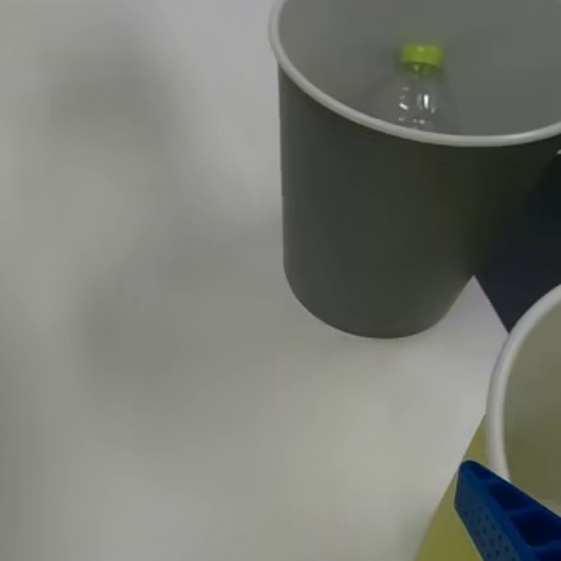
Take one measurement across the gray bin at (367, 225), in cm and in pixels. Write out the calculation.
Physical size ≈ 18.5 cm
Edges: (270, 29), (512, 207)
Size in the image = √((512 − 270)² + (207 − 29)²) = 300 px
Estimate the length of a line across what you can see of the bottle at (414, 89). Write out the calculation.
Physical size ≈ 5.5 cm
Edges: (376, 89), (446, 89)
Size in the image = 446 − 376 = 70 px
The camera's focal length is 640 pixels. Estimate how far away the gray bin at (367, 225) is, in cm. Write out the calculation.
Distance = focal length × physical size / size in the image = 640 × 18.5 / 300 = 39.5 cm
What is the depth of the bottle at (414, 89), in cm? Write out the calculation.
Distance = focal length × physical size / size in the image = 640 × 5.5 / 70 = 50.3 cm
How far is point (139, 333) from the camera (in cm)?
53.1
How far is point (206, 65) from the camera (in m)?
0.753
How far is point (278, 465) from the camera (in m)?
0.463
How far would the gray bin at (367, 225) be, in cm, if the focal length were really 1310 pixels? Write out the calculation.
Distance = focal length × physical size / size in the image = 1310 × 18.5 / 300 = 80.8 cm
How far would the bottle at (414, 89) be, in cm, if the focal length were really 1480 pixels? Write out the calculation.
Distance = focal length × physical size / size in the image = 1480 × 5.5 / 70 = 116.3 cm
